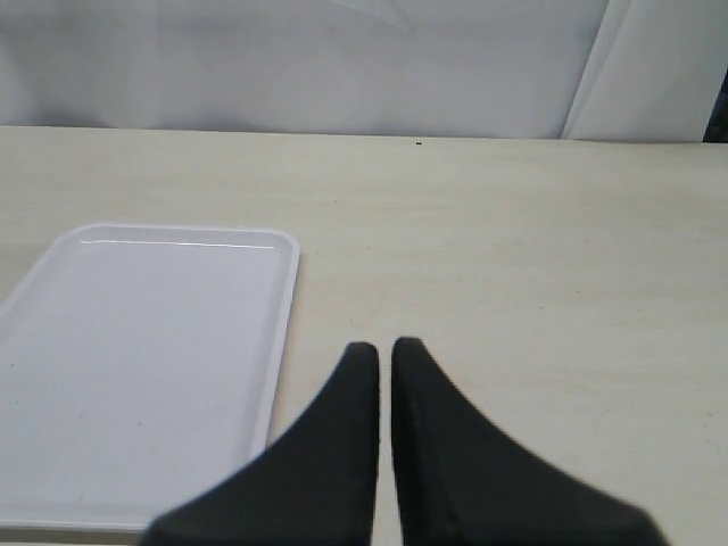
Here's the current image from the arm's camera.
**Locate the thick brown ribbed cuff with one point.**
I can't see the thick brown ribbed cuff here.

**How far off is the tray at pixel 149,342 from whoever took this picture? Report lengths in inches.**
~14.6in.

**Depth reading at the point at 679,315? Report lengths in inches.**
~16.5in.

